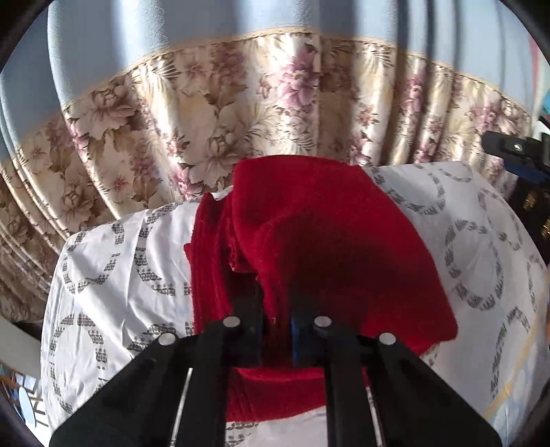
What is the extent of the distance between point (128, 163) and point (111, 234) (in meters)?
0.228

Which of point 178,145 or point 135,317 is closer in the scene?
point 135,317

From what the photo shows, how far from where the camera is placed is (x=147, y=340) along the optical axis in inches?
6.92

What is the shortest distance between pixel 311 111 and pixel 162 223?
1.093 feet

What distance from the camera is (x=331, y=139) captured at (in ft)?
1.828

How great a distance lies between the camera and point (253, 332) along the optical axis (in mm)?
75

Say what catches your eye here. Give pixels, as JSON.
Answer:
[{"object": "cloth", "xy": [516, 378]}, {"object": "red knitted garment", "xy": [330, 248]}]

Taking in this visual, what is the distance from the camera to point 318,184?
20.7 centimetres

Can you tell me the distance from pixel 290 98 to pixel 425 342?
1.307ft

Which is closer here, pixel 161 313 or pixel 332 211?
pixel 332 211

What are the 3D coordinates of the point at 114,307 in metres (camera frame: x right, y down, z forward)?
(-0.208, 0.105, 0.199)

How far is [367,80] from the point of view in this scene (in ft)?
1.123

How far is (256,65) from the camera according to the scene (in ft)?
1.057

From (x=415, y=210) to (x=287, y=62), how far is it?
328 millimetres

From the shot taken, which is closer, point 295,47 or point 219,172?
point 295,47

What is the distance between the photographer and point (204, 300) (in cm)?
16.9

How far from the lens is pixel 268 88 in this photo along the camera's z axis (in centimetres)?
34.6

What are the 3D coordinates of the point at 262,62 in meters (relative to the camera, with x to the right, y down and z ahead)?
(-0.026, -0.308, 0.310)
